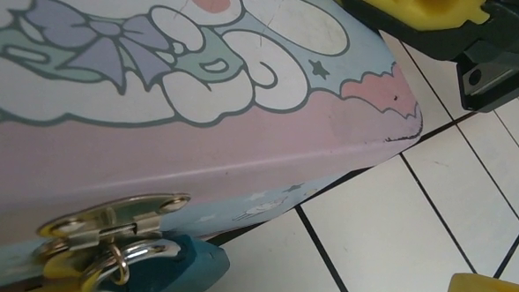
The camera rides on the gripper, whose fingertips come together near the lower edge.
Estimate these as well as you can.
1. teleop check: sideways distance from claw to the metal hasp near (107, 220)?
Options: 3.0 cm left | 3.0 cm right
3.0 cm left
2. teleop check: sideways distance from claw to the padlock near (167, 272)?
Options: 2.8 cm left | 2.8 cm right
2.8 cm left
